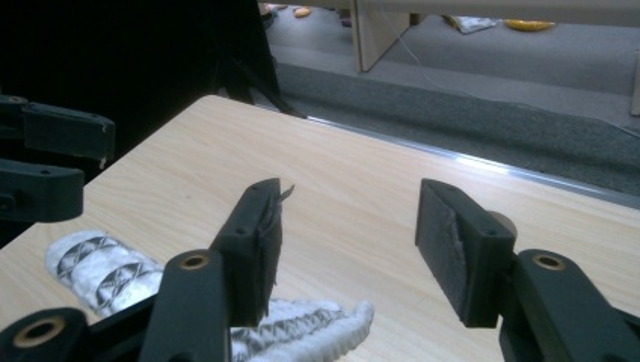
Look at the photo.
[request] I want to know how far the spot at pixel x=566, y=74 is from the camera.
[reply] 142.2 cm
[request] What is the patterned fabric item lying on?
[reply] The table
[request] Depth reading at the point at x=106, y=276?
[reply] 14.2 cm
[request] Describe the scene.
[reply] Black gripper jaws are open above a light wood-look table, with more black gripper parts at the left edge. A white and grey patterned fabric item lies on the table, partly hidden by the gripper. Behind the table is a grey floor with a few items in the background.
[request] Let me check the distance from the point at x=106, y=276 to the spot at pixel x=120, y=50.
[reply] 122.7 cm
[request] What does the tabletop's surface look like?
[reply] Light wood grain
[request] Give me the range from the camera to the spot at pixel x=394, y=249.
[reply] 34.3 cm
